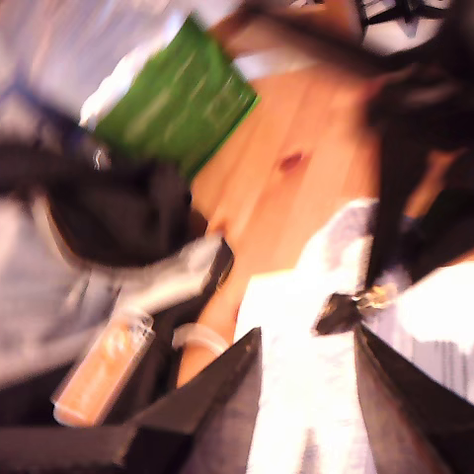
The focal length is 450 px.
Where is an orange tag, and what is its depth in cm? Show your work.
Position in the image: (89, 392)
Edge pixels: (85, 355), (125, 383)
Size in the image = √((125 - 85)² + (383 - 355)²) = 49 px
True size ≈ 4.2 cm
Distance from the camera = focal length × true size / size in the image = 450 × 4.2 / 49 = 38.6 cm
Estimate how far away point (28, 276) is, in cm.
38.9
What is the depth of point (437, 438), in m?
0.072
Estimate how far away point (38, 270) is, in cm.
39.5
